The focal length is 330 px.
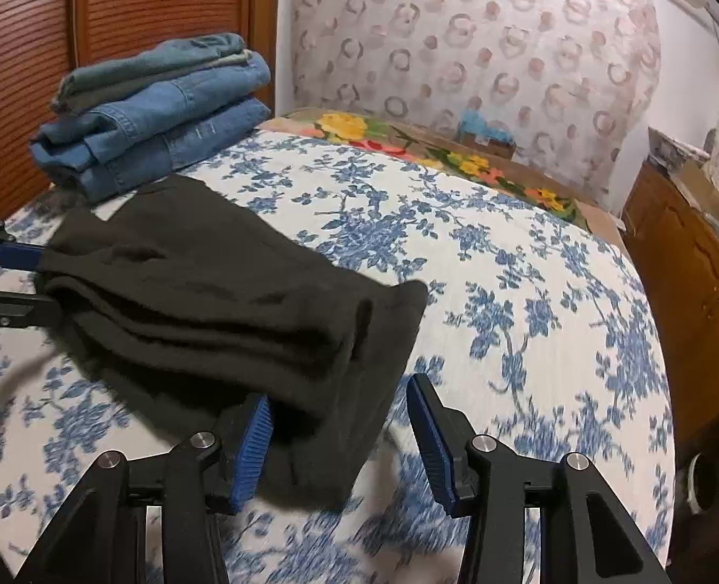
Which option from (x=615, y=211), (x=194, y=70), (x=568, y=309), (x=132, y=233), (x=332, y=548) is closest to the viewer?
(x=332, y=548)

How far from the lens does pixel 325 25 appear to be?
1.581 meters

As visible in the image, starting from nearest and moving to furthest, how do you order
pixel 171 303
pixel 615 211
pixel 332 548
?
pixel 332 548 → pixel 171 303 → pixel 615 211

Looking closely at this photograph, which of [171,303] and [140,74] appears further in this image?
[140,74]

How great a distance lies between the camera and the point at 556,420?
0.142m

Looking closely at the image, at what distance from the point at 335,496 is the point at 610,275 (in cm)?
28.7

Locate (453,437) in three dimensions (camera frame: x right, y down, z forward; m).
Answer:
(0.026, 0.039, 0.080)

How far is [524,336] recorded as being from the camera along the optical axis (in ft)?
0.594

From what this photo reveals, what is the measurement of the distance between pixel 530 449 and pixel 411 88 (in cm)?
207.3

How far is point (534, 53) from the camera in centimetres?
127.8

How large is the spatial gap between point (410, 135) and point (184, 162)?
1097 mm

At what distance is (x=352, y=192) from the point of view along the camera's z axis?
0.274 meters

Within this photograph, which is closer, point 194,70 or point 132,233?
point 132,233

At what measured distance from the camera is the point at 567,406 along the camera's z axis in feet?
0.484

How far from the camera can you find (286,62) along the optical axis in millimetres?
1834

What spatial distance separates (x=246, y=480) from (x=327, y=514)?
56mm

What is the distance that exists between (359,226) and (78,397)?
21.4cm

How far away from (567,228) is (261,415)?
12.86 inches

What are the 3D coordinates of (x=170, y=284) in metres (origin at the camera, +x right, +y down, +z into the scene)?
(-0.086, -0.004, 0.132)

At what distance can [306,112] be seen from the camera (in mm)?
1249

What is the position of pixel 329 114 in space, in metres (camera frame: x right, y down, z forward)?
(-0.120, -0.751, 1.247)

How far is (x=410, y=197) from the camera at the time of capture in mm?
279
